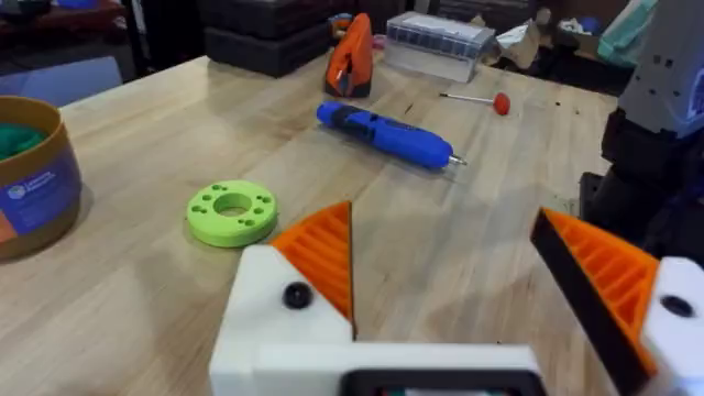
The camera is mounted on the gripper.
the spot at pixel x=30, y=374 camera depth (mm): 275
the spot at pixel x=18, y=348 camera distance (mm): 289
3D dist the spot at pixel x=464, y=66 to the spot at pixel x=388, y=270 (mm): 557
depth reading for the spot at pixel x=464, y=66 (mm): 791
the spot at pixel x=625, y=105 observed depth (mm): 374
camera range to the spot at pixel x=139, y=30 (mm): 2359
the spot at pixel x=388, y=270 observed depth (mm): 386
